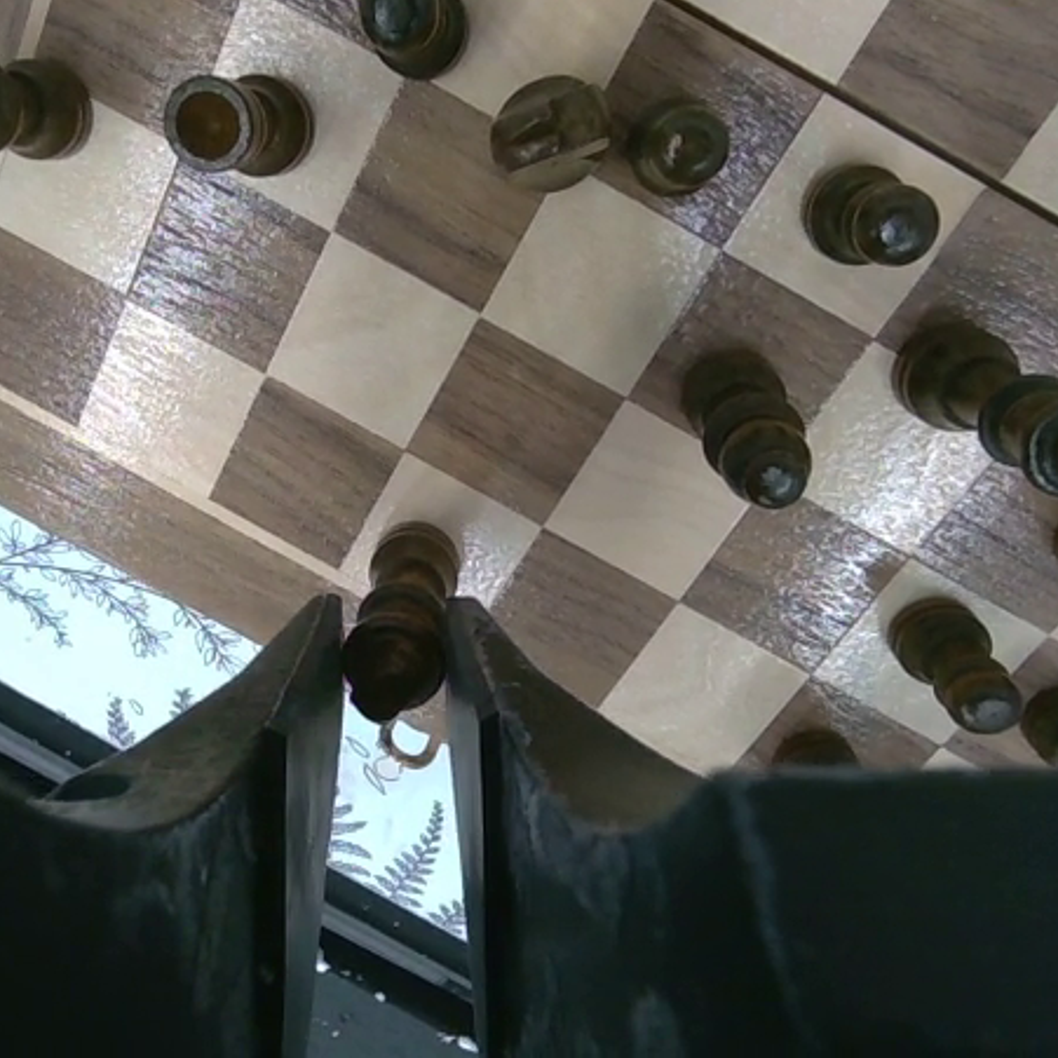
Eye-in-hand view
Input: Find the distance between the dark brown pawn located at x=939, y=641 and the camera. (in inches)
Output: around 6.4 in
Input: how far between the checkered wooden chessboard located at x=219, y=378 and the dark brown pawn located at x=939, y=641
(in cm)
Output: around 14.2 cm
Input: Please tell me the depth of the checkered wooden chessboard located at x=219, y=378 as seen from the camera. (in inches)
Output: around 7.1 in
